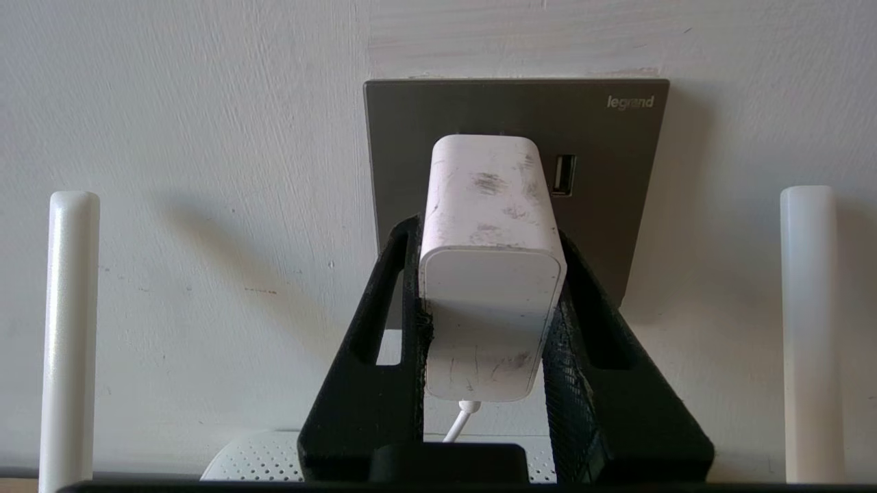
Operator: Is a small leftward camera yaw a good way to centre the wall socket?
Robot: no
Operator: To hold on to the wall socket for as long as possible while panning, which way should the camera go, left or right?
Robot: right
